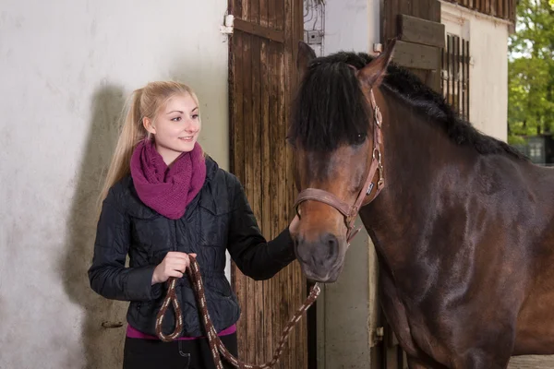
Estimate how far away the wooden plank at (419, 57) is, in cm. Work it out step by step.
Endpoints: (393, 52), (440, 60)
True span ~ 36.3 cm
Span in the image = sqrt((440 - 393)**2 + (60 - 52)**2) = 48 px
Focal length ~ 720 px
Distance = focal length * true span / span in the image = 720 * 36.3 / 48 = 544.5 cm
